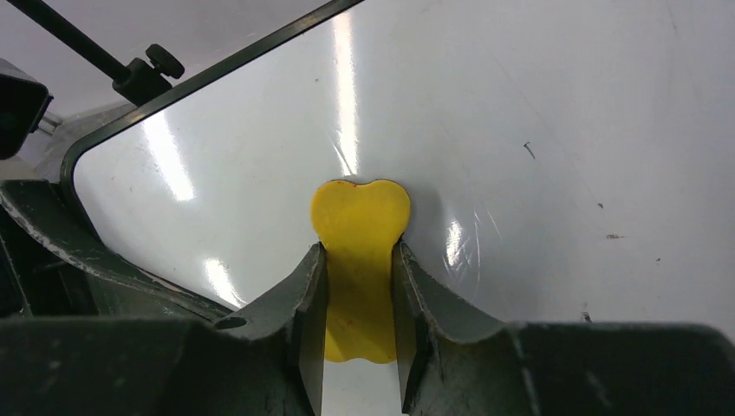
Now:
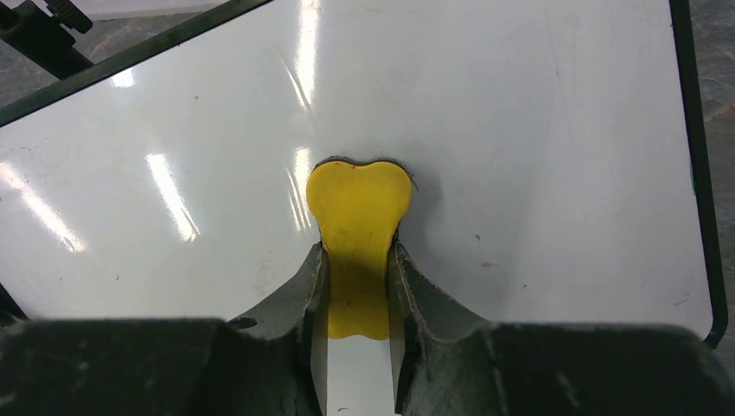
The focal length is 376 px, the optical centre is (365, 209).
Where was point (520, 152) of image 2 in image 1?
[611, 92]
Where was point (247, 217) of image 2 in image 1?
hidden
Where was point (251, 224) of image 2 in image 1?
hidden
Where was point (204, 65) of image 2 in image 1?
[300, 63]
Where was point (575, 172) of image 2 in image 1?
[674, 101]
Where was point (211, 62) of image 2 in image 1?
[305, 60]
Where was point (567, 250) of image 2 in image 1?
[681, 186]
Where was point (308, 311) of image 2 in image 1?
on the gripper
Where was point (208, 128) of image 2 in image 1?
[307, 120]
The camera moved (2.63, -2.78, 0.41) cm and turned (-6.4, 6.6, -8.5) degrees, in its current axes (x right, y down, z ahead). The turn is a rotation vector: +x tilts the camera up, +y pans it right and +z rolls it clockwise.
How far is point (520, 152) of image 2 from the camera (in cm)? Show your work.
Same point in image 1: (611, 92)
Lens distortion: small
Corrected for the turn = (611, 92) rotated by (6.4, -6.6, 8.5) degrees = (577, 88)
Parallax in y = 88 - 152 = -64 px
Pixels from centre = 88 - 209 = -121 px
Depth = (focal length * move down - pixels from centre * move ahead) / parallax = (376 * (-2.78) - (-121) * 0.41) / (-64) = (-1045.28 - (-49.61)) / (-64) = -995.67 / (-64) = 15.6 cm
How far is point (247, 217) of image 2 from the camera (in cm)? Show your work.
Same point in image 1: hidden, so can't triangulate
Estimated depth ~ 15.8 cm
